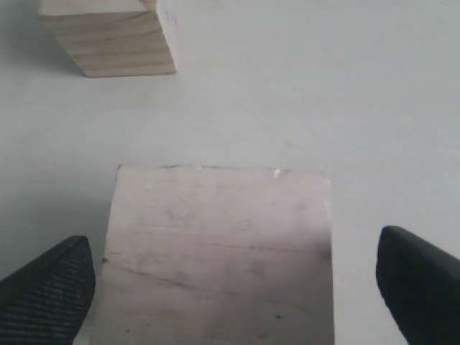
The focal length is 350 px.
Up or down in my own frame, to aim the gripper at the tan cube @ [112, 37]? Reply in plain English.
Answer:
Move the gripper up.
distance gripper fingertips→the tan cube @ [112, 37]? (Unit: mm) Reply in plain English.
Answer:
The tan cube @ [112, 37] is 143 millimeters away.
